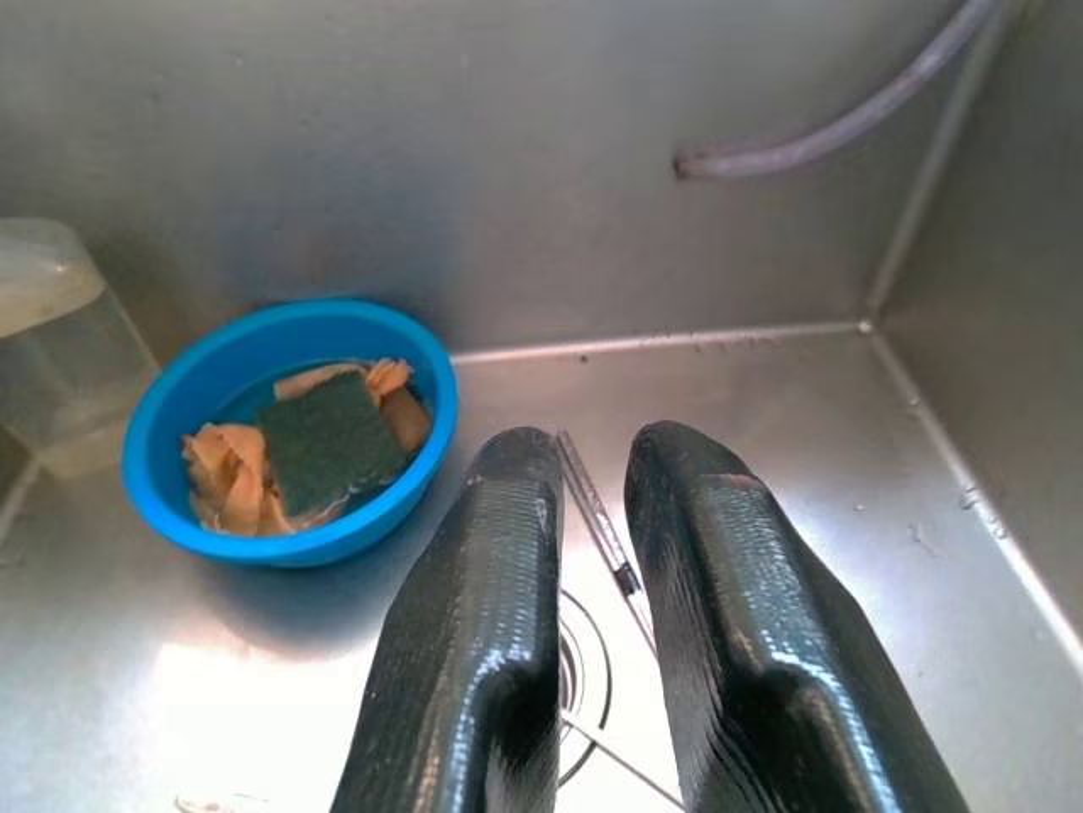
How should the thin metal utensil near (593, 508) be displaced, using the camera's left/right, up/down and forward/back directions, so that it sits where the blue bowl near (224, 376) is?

20.7 centimetres to the left, 7.3 centimetres up, 0.9 centimetres forward

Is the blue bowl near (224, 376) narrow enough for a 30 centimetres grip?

yes

